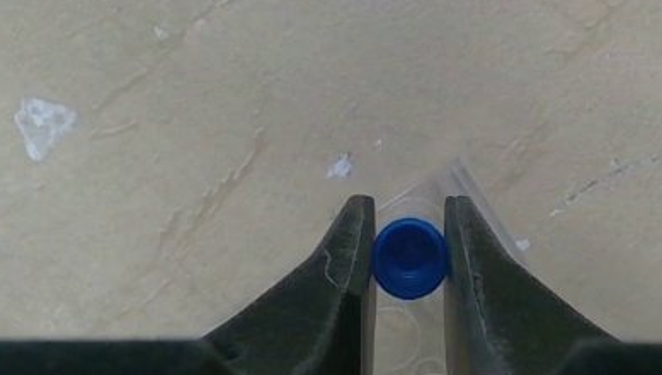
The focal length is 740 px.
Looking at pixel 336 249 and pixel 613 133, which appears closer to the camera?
pixel 336 249

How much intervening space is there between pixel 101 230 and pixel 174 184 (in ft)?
0.078

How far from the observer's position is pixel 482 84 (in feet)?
0.684

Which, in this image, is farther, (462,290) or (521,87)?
(521,87)

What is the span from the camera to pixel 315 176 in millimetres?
212

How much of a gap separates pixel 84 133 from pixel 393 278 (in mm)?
120

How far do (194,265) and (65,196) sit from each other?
4.1 centimetres

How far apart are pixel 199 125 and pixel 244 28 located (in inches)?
1.20

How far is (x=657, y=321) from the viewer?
0.204m

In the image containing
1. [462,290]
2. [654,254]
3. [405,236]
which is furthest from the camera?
[654,254]

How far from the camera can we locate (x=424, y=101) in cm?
21.0

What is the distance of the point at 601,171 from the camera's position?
0.206 m

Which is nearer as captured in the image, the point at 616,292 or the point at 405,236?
the point at 405,236

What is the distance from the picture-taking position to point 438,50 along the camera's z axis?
0.210 meters

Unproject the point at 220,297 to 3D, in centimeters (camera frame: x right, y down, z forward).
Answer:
(-3.0, 3.0, 21.4)

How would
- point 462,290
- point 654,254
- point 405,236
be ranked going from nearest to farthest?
point 462,290 < point 405,236 < point 654,254

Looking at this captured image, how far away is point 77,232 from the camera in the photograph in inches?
8.55

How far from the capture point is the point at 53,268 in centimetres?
21.8

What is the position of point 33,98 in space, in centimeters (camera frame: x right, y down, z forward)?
(-8.4, -2.6, 21.9)

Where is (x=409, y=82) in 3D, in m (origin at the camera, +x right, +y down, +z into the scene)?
(0.023, -0.030, 0.210)

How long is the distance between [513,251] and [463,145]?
1.30 inches

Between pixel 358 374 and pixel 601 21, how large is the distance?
155 millimetres

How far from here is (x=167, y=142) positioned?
0.215 metres
